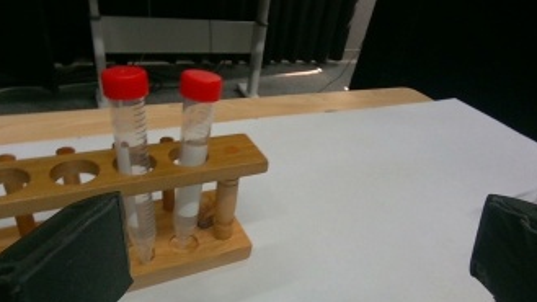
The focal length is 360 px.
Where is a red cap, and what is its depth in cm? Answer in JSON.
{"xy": [199, 82], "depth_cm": 17.5}
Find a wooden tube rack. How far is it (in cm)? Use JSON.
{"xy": [41, 180], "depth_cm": 16.9}
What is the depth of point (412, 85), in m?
1.463
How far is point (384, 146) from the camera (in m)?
0.442
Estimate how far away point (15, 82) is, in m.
1.647
